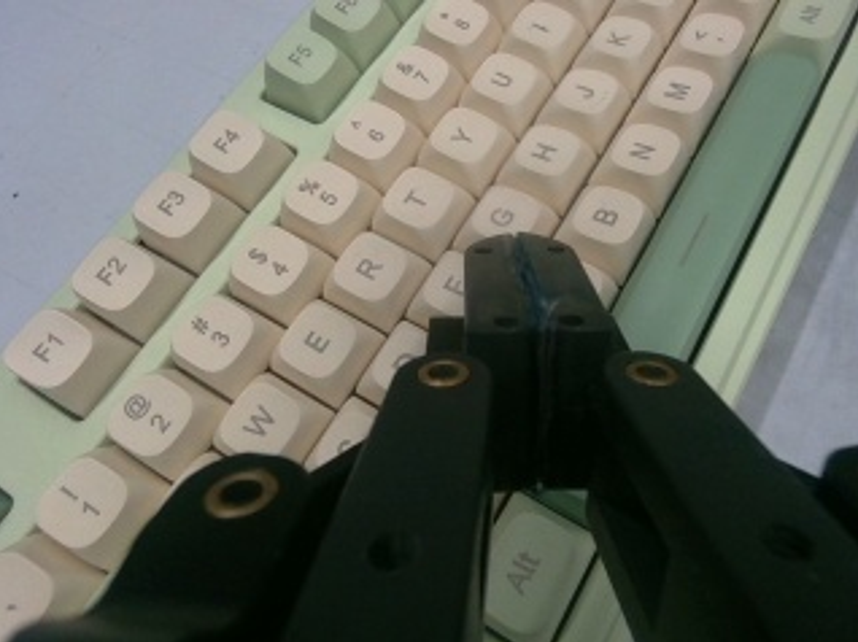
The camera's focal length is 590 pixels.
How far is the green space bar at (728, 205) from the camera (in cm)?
12.5
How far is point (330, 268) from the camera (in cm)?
12.6
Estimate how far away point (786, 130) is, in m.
0.127
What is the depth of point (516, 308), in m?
0.089
